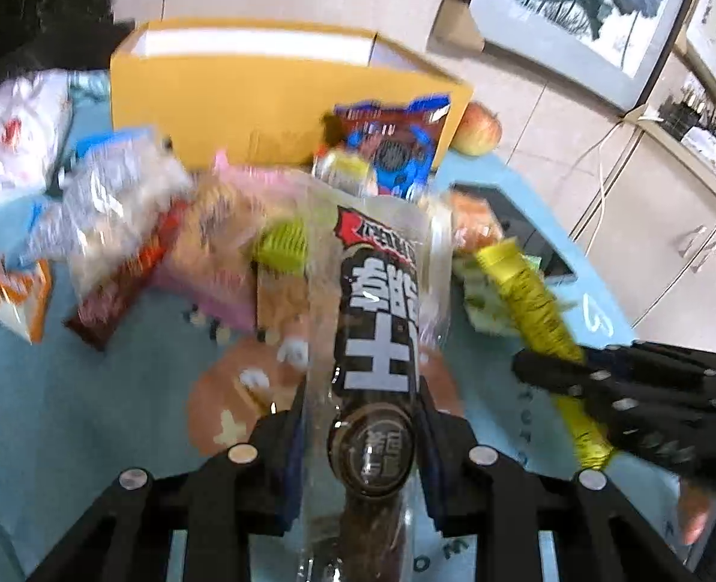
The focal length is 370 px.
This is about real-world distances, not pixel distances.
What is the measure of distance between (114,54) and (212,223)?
158mm

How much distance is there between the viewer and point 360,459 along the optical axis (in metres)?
0.082

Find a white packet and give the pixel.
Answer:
(17, 139)

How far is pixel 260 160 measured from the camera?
29.7cm

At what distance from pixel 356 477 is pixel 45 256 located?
25.9 cm

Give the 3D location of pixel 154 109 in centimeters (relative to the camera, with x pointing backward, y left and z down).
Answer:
(-22.3, 15.3, -13.7)

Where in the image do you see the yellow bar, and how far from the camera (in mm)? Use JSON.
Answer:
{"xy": [533, 307], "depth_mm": 173}

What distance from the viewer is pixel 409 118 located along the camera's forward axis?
26.5cm

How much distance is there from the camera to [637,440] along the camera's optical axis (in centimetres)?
9.4

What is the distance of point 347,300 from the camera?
10.0 centimetres

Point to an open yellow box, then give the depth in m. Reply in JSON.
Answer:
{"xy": [254, 84], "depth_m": 0.242}

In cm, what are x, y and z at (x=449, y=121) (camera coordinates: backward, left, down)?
(-33.5, -9.1, -17.0)

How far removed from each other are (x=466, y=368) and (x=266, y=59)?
263 millimetres

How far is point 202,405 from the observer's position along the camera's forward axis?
17.3cm

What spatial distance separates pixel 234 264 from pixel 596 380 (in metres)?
0.194

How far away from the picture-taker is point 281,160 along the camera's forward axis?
0.305m

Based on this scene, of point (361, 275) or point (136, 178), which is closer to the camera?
point (361, 275)

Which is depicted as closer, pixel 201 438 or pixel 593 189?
pixel 201 438

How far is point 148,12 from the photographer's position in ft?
1.279

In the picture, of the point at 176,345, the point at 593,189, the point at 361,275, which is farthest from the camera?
the point at 593,189

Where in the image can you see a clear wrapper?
(377, 331)
